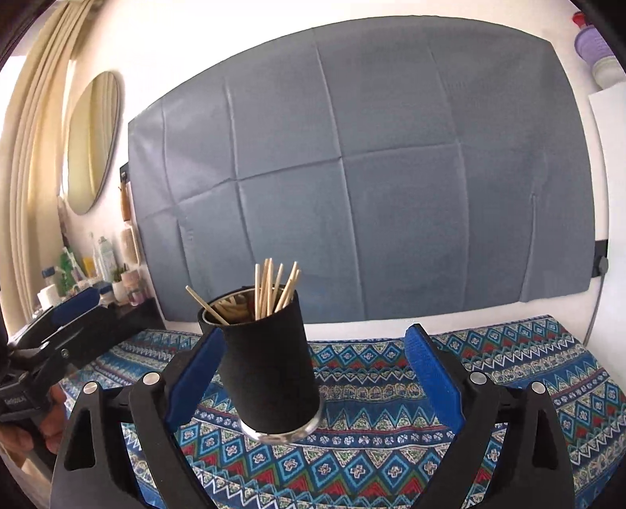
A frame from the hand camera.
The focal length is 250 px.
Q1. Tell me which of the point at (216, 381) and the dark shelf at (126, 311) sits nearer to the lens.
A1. The point at (216, 381).

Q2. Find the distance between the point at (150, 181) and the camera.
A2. 20.4 inches.

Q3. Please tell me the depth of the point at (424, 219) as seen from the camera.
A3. 15.1 inches.

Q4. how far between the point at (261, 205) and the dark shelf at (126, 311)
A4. 19.9 inches.

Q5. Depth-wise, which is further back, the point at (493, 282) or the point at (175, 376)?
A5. The point at (493, 282).

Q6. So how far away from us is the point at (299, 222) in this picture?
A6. 17.4 inches.

